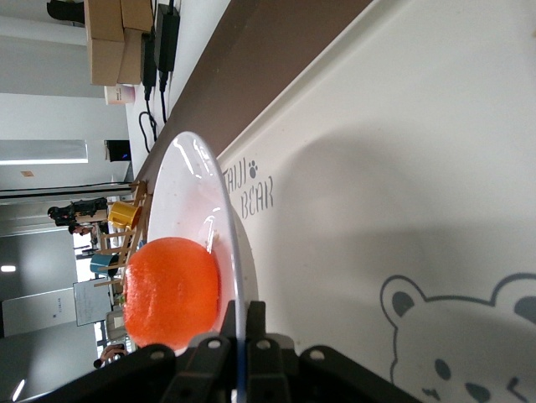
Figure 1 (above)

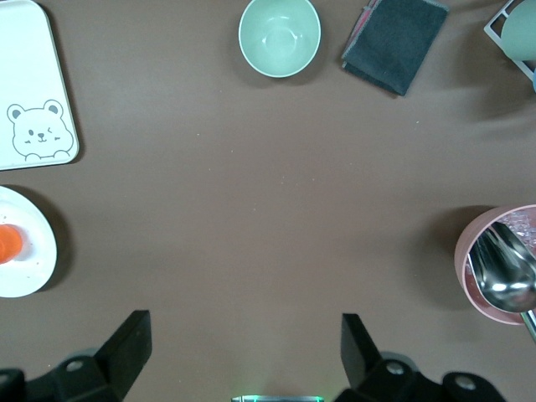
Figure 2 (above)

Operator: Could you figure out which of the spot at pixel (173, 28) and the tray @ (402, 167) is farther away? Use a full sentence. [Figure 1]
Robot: Depth comparison of the spot at pixel (173, 28) and the tray @ (402, 167): the farther is the spot at pixel (173, 28).
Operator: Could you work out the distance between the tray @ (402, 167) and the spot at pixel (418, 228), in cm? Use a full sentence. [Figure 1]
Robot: The distance separating the tray @ (402, 167) and the spot at pixel (418, 228) is roughly 3.6 cm.
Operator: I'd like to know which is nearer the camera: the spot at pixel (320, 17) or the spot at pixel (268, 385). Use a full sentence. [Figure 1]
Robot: In the depth comparison of the spot at pixel (320, 17) and the spot at pixel (268, 385), the closer one is the spot at pixel (268, 385).
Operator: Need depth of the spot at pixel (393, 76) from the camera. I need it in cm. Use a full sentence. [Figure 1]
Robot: From where the picture was taken, the spot at pixel (393, 76) is about 18.7 cm away.
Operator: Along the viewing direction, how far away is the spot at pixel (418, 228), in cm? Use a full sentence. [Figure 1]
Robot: In camera coordinates, the spot at pixel (418, 228) has a depth of 18.2 cm.
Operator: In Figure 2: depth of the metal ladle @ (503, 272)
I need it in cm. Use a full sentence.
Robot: Relative to the camera, the metal ladle @ (503, 272) sits at a depth of 52.1 cm.
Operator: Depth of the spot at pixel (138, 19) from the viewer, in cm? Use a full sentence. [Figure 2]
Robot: Along the camera's viewing axis, the spot at pixel (138, 19) is 52.7 cm out.
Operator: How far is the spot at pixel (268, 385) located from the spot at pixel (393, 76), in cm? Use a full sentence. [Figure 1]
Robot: From the spot at pixel (268, 385) to the spot at pixel (393, 76) it is 17.3 cm.
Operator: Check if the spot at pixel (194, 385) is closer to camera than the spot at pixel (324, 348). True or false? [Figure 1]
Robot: true
